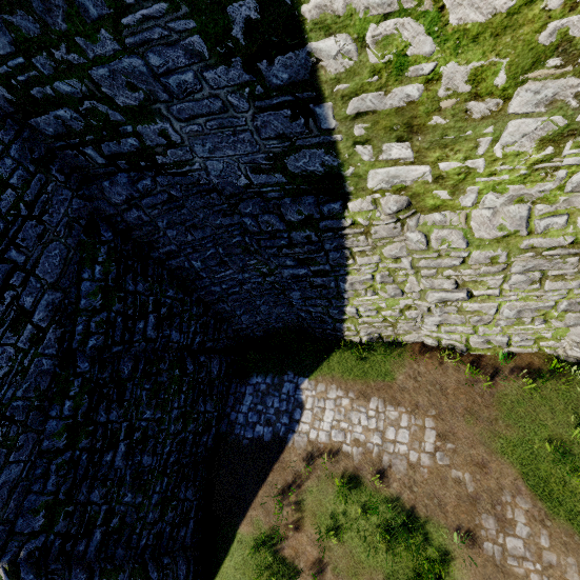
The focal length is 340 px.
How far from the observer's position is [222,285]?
9777 mm

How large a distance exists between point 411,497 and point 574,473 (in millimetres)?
3708

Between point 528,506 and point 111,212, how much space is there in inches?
469

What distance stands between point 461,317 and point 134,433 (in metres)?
8.89

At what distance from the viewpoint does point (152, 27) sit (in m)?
4.25

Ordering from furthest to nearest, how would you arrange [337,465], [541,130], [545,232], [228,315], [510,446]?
1. [228,315]
2. [337,465]
3. [510,446]
4. [545,232]
5. [541,130]

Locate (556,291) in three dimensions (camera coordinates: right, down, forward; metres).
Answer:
(5.61, 0.00, 7.28)

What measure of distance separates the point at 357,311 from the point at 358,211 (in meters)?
3.64

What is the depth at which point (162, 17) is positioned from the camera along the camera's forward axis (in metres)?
4.11

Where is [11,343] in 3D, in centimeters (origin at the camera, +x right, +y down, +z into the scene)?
(-548, 104, 649)

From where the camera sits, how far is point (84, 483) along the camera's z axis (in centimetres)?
770

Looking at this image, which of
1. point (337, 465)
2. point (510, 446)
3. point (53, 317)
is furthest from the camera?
point (337, 465)

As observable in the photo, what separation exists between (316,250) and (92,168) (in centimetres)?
537

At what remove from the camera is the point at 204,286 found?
996 centimetres

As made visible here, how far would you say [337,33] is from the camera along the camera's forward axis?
3932mm

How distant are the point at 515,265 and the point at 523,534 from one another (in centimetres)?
616

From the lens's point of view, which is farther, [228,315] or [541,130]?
[228,315]

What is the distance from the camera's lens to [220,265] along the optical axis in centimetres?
925

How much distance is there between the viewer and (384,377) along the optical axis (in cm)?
1021

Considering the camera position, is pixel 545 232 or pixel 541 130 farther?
pixel 545 232

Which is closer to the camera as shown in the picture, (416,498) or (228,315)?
(416,498)

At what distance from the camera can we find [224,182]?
6855 mm

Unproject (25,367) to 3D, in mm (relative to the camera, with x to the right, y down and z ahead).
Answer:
(-5390, 1573, 6769)
